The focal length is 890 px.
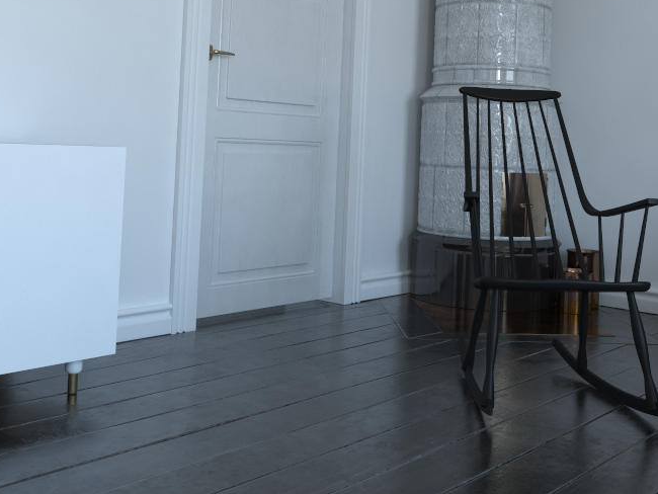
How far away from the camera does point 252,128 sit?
12.7ft

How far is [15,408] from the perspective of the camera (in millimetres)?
2572

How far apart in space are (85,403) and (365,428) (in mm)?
803

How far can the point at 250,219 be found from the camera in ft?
12.9

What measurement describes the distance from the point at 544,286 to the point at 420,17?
242 centimetres

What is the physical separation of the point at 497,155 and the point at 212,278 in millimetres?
1498

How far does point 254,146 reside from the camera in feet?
12.8

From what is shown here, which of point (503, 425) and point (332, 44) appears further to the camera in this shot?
point (332, 44)

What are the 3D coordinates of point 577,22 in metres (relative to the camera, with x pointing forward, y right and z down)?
(4.59, 1.32, -1.18)

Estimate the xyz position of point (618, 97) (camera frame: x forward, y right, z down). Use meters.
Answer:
(4.48, 1.48, -0.76)

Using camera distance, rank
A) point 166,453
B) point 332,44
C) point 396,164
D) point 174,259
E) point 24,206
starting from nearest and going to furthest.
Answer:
1. point 166,453
2. point 24,206
3. point 174,259
4. point 332,44
5. point 396,164

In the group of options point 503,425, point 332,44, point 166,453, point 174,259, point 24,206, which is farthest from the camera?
point 332,44

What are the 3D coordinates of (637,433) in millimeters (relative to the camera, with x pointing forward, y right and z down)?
(2568, 855, 510)

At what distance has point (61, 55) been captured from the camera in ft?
10.1

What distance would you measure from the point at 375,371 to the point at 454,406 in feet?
1.43

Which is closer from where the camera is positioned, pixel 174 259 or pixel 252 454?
pixel 252 454

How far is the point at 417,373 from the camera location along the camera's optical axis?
3135 mm

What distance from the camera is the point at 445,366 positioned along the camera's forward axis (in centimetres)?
323

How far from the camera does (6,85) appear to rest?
2.94 meters

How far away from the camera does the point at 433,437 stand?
246cm

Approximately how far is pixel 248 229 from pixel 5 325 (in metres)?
1.60

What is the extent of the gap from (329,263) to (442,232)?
0.58 metres
